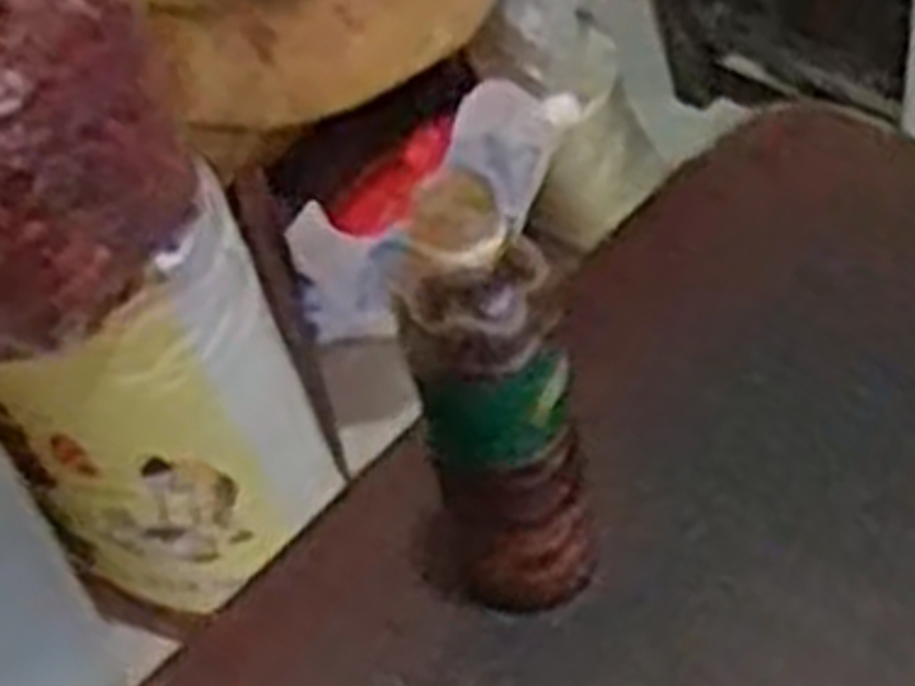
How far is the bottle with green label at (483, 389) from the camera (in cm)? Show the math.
Opposite edges: (449, 169), (533, 613)
True size ≈ 16.9 cm
Apparent size = √((533 − 449)² + (613 − 169)²) = 452 px
Focal length ≈ 1850 px
Distance from the camera = focal length × true size / apparent size = 1850 × 16.9 / 452 = 69.2 cm
